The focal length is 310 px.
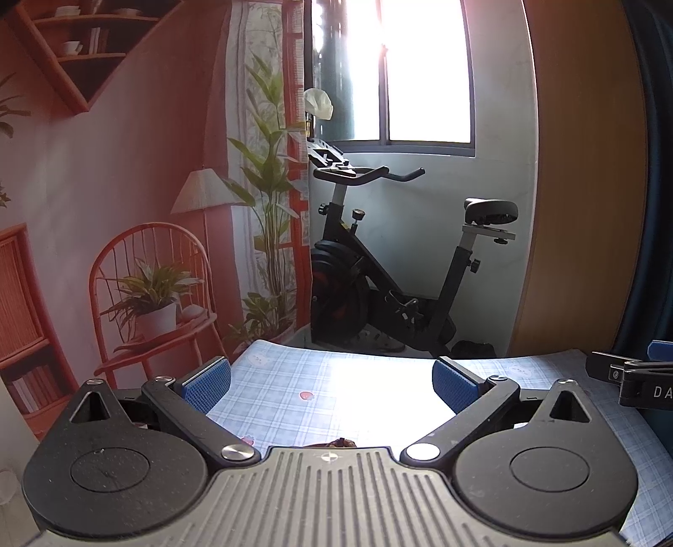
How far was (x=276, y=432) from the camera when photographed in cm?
47.5

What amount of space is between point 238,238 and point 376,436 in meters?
0.78

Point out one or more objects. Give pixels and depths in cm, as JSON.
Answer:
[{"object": "wooden panel", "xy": [589, 210], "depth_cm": 53.6}, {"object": "blue plaid tablecloth", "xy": [290, 378], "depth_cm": 61.9}, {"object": "exercise bike", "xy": [378, 274], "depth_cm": 129.3}]

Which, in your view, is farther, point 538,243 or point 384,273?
point 384,273

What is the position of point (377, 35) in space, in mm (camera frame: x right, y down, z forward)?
(271, -1346, 1313)

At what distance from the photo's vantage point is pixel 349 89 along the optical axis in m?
1.54

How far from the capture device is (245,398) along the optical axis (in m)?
0.56

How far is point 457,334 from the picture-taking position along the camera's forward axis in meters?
1.43

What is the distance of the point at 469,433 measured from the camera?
2.41 inches

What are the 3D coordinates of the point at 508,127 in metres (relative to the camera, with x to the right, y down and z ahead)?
(0.765, -0.651, 1.049)

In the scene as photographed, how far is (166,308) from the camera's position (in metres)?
0.83

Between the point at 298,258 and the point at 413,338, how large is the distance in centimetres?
59.6

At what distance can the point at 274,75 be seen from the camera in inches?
38.10

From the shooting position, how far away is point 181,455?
0.05 m

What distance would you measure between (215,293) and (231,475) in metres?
0.99

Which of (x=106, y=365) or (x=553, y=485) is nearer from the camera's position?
(x=553, y=485)

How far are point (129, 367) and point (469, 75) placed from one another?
1746 millimetres

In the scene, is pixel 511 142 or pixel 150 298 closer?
pixel 150 298
